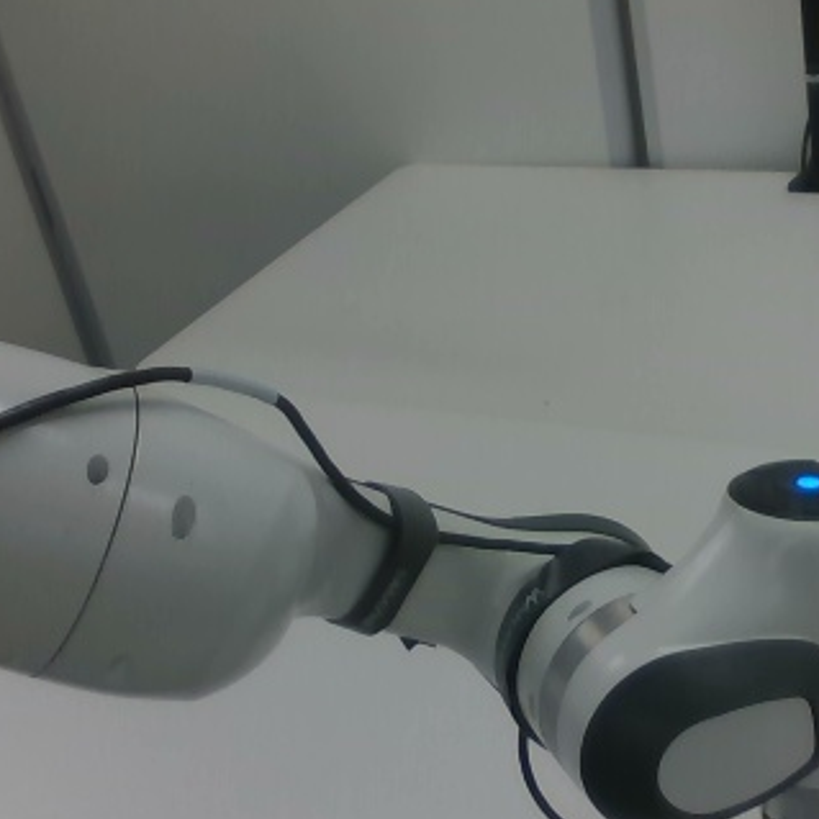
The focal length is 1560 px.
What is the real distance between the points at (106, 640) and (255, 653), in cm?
5.9
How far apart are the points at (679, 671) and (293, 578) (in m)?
0.164
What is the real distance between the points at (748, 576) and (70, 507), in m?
0.274
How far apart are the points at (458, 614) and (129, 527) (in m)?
0.230
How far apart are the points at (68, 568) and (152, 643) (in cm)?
3.9
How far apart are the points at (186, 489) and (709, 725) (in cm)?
23.0
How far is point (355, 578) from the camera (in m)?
0.669
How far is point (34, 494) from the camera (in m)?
0.494
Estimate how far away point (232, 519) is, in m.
0.524
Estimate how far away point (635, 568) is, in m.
0.688
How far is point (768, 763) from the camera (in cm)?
63.0
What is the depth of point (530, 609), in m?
0.690
